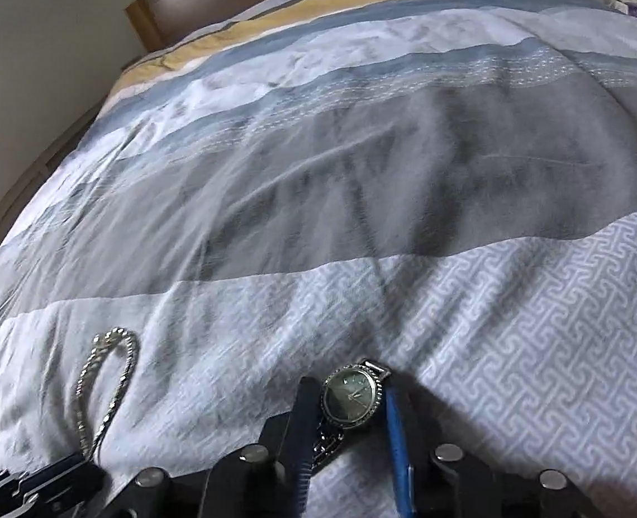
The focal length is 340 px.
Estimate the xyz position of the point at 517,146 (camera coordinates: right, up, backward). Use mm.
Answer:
(100, 61, -150)

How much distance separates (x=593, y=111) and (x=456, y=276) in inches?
6.07

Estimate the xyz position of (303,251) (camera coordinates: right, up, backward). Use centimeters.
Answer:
(-0.7, 0.3, -15.5)

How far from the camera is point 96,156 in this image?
0.628m

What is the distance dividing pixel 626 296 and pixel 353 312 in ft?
0.327

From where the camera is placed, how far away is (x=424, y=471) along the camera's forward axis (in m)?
0.065

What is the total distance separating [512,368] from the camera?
0.087 m

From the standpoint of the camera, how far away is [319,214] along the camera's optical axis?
167mm

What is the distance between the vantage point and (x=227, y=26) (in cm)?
103.8

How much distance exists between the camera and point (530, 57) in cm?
22.1

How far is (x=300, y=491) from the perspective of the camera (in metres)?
0.067

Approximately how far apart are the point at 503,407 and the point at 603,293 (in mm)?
54

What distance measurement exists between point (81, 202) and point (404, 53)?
1.468 ft

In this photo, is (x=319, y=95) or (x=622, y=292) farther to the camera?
(x=319, y=95)

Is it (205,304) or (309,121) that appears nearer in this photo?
(205,304)

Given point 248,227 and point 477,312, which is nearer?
point 477,312

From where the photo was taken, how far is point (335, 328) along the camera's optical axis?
0.402ft

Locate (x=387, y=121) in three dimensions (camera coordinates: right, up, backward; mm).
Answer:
(42, 89, -206)

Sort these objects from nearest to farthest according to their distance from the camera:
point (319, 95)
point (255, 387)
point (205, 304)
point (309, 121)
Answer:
point (255, 387) → point (205, 304) → point (309, 121) → point (319, 95)

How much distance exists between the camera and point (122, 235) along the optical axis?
25.6 cm

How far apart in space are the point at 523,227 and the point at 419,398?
77 mm

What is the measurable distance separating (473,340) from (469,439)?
0.031 meters

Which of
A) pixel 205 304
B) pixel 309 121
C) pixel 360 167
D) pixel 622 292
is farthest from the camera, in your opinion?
pixel 309 121
